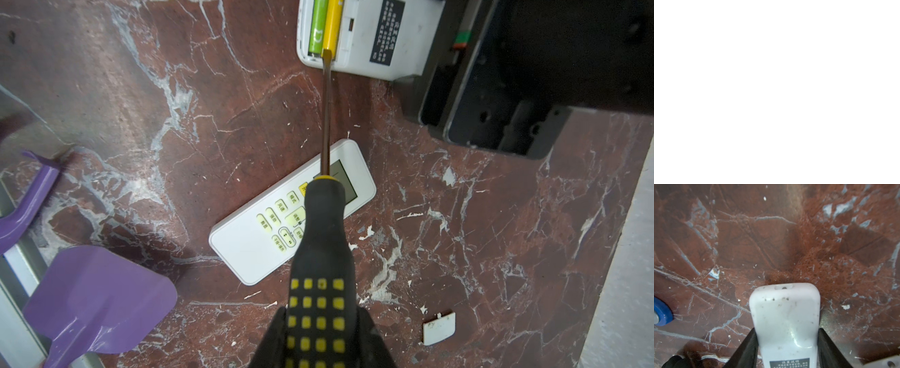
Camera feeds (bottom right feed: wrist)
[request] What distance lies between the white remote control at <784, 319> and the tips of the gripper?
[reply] Measured from the fingertips, the white remote control at <784, 319> is 2.6 cm away.
